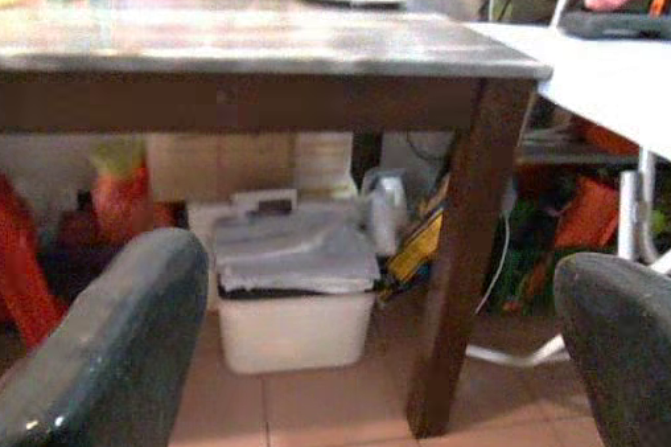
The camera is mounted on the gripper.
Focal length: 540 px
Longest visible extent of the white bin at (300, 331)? About 28.4 centimetres.
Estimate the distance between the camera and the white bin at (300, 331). About 102.8 centimetres.
